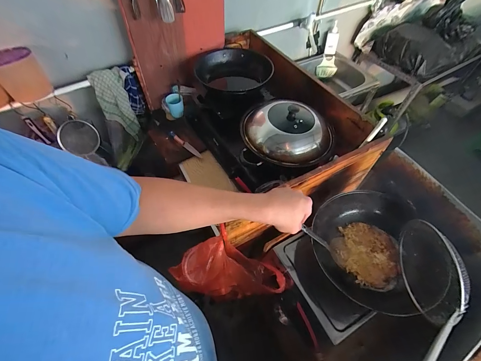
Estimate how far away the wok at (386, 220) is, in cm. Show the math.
Edge pixels: (371, 190), (372, 310)
True size parallel to the image plane: about 32.4 cm
Size in the image = sqrt((372 - 371)^2 + (310 - 190)^2) = 120 px
Focal length: about 240 px
Distance from the camera = focal length * true size / size in the image = 240 * 32.4 / 120 = 64.8 cm
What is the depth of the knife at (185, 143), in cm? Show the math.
Edge pixels: (169, 132), (201, 157)
True size parallel to the image plane: about 17.0 cm
Size in the image = sqrt((201 - 169)^2 + (157 - 132)^2) = 41 px
Distance from the camera = focal length * true size / size in the image = 240 * 17.0 / 41 = 99.5 cm
